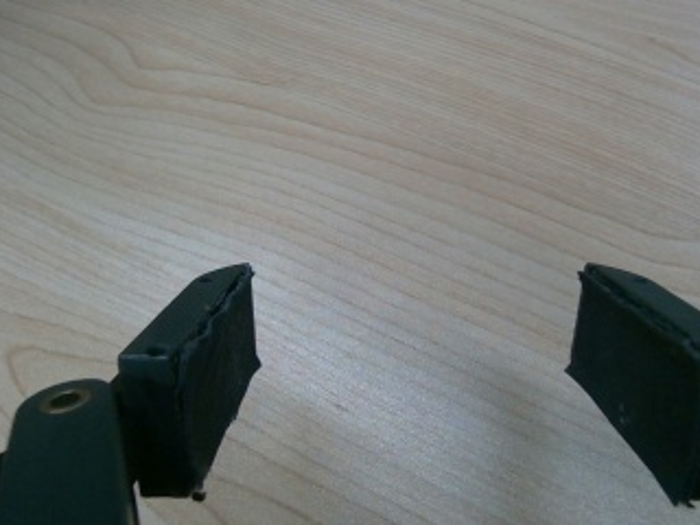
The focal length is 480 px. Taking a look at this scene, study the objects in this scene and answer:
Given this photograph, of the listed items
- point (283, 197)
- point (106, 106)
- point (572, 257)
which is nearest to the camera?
point (572, 257)

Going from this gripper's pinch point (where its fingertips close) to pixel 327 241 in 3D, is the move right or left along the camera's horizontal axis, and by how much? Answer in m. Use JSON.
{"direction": "left", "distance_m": 0.022}

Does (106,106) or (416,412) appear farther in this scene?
(106,106)

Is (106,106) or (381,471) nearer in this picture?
(381,471)

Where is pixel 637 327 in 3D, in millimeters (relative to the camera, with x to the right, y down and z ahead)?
(47, 11, 76)

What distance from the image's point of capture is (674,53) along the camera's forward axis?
7.38 inches

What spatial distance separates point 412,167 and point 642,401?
0.367 ft

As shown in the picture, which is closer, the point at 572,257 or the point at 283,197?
the point at 572,257

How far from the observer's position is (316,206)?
16.4 cm

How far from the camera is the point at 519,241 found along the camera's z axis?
151mm

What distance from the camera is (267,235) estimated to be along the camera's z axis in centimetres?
16.0

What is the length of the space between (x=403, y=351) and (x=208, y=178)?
94 mm

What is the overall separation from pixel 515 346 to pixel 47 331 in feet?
0.46

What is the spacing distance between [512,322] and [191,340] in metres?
0.10

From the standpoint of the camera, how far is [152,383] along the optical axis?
0.213 ft

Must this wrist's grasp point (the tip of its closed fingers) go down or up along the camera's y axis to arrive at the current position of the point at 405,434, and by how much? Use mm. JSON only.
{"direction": "down", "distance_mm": 39}

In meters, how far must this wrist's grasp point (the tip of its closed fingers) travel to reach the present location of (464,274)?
0.04

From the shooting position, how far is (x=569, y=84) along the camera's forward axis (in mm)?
183

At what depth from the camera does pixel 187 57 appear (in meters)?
0.21

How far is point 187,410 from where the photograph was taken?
67 millimetres

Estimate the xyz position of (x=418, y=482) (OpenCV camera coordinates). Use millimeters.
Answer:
(17, 55, 119)

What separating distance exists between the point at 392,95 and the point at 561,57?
73mm

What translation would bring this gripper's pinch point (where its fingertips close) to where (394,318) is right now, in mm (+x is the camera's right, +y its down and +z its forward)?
(-1, 10, 30)

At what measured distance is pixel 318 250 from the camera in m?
0.15

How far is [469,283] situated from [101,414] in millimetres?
108

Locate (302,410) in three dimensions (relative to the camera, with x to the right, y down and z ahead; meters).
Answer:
(-0.013, 0.040, 0.130)

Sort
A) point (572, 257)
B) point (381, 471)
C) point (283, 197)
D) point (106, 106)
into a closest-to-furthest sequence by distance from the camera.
point (381, 471) → point (572, 257) → point (283, 197) → point (106, 106)
